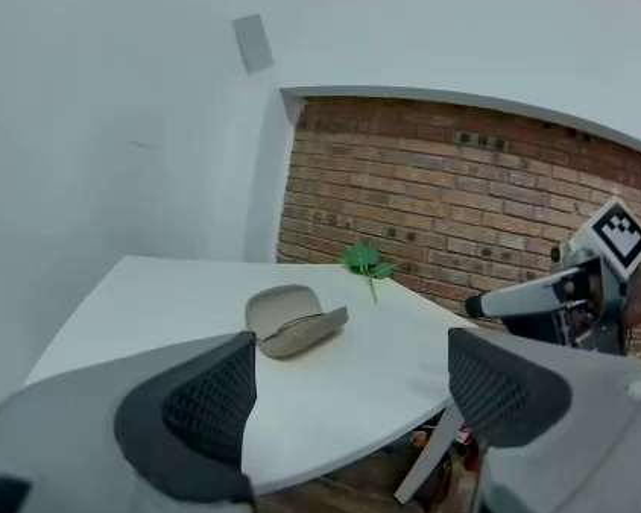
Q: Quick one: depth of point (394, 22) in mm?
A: 552
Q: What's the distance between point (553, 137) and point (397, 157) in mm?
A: 639
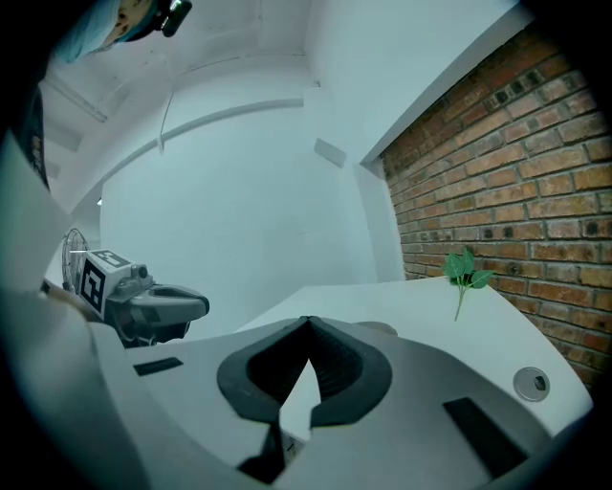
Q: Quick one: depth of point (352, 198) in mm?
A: 900
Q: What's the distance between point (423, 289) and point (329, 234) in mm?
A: 608
